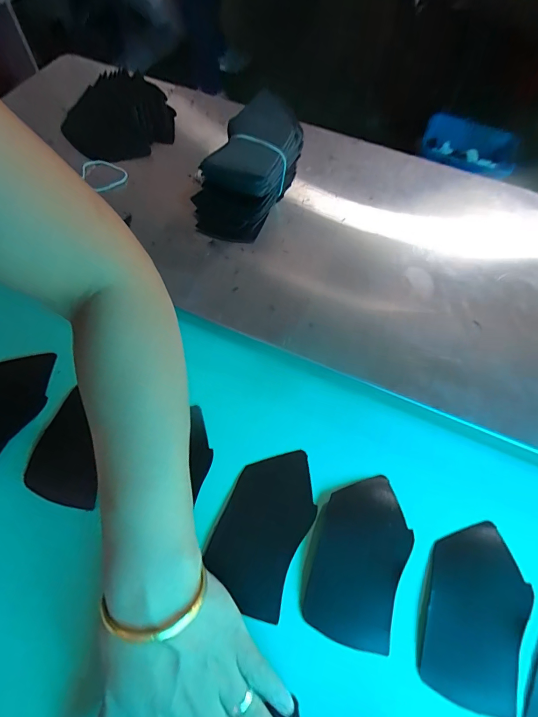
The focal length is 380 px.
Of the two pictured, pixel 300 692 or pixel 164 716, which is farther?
pixel 300 692

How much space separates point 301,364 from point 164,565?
0.22 metres

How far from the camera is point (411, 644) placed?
0.29 meters

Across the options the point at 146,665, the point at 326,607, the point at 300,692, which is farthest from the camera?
the point at 326,607

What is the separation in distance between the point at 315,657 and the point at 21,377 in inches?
14.28

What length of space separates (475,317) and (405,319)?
0.244ft

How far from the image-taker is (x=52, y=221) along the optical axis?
23.7cm

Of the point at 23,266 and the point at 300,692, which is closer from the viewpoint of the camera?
the point at 23,266

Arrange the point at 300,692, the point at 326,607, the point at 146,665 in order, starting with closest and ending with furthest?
the point at 146,665, the point at 300,692, the point at 326,607

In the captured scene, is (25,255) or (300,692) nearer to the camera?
(25,255)

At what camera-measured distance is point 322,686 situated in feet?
0.91

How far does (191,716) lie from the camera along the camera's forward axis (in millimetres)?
235

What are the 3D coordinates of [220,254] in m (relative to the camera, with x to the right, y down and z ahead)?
(-0.055, -0.117, 0.424)

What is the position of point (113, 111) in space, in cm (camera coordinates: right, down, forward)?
(-20.4, -32.4, 49.4)

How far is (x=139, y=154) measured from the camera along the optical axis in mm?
496

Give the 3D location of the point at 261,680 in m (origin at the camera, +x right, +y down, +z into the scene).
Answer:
(-0.005, 0.222, 0.260)

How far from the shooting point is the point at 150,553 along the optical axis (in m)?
0.23

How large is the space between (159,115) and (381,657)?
637 millimetres

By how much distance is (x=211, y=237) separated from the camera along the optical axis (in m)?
0.44

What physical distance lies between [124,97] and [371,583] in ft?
2.06

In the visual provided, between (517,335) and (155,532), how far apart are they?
0.40 meters

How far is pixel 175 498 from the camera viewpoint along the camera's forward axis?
244mm

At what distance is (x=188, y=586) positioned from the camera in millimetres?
235
